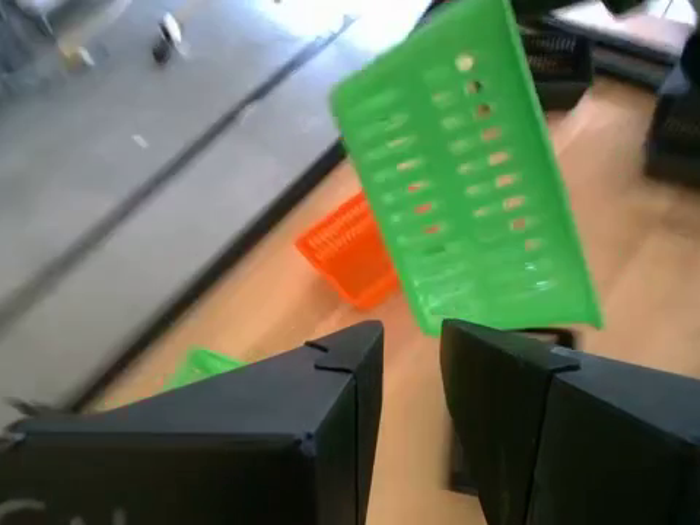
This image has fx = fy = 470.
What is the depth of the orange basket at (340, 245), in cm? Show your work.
True size ≈ 11.9 cm
Opposite edges: (326, 216), (387, 296)
Size in the image = √((387 - 326)² + (296 - 216)²) = 101 px
Depth = focal length · true size / size in the image = 470 · 11.9 / 101 = 55.4 cm
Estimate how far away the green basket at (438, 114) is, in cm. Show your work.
True size ≈ 6.0 cm
Opposite edges: (374, 209), (553, 156)
Size in the image = √((553 - 374)² + (209 - 156)²) = 187 px
Depth = focal length · true size / size in the image = 470 · 6.0 / 187 = 15.1 cm
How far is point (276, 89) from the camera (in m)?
2.14
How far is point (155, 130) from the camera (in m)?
2.12
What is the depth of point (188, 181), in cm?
192.7
